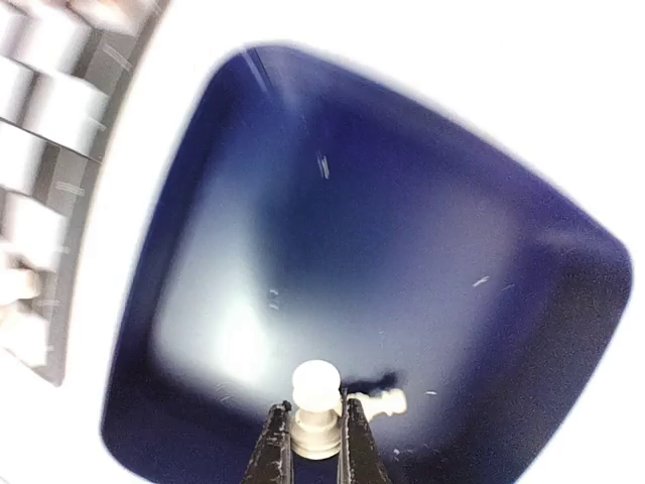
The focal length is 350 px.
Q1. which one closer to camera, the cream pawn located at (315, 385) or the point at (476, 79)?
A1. the cream pawn located at (315, 385)

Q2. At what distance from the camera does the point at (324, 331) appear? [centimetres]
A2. 16.4 cm

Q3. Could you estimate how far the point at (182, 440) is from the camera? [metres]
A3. 0.149 m

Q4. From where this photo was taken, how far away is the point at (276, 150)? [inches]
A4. 6.0 in

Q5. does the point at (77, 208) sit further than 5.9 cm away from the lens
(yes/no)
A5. yes

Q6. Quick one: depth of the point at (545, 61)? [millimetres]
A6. 144 mm

